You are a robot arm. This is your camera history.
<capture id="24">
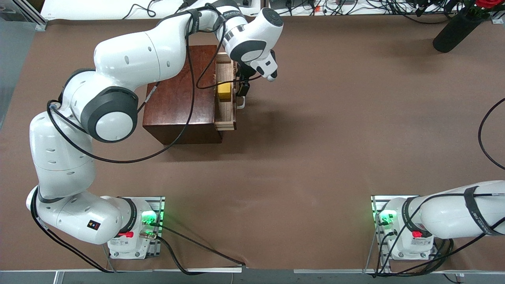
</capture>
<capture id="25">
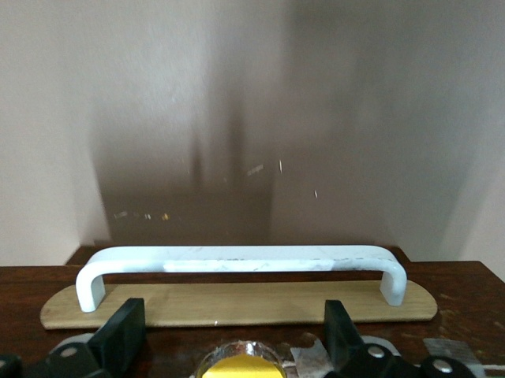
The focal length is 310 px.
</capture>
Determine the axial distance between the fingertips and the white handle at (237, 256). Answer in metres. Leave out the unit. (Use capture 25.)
0.012

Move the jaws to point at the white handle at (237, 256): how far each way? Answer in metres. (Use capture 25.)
right by 0.000, then up by 0.024

